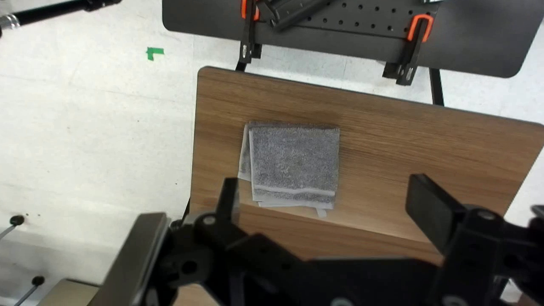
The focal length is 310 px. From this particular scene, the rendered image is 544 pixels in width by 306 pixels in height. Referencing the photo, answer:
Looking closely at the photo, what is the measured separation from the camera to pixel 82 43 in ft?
4.508

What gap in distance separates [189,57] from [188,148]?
0.452m

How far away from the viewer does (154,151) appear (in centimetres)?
157.9

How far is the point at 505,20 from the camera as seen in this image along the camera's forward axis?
477 millimetres

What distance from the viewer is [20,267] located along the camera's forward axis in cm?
208.0

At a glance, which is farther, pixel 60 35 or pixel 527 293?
pixel 60 35

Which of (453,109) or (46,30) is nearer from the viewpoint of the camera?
(453,109)

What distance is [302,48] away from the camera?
53.3 cm

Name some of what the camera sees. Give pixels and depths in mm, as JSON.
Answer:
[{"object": "black bench", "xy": [361, 38], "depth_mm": 509}]

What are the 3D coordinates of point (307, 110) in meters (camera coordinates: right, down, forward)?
(0.064, -0.082, 0.579)

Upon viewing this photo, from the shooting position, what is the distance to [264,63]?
1.258 metres

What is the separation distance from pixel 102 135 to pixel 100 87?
25.3 centimetres

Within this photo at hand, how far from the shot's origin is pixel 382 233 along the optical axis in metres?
0.662

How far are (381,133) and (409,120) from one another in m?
0.053

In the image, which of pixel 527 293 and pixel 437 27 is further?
pixel 437 27

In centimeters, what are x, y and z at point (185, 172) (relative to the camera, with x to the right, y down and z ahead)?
(-45.2, 9.4, 161.7)

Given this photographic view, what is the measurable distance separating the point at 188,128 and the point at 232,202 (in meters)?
1.438

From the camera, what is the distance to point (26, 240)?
6.410ft
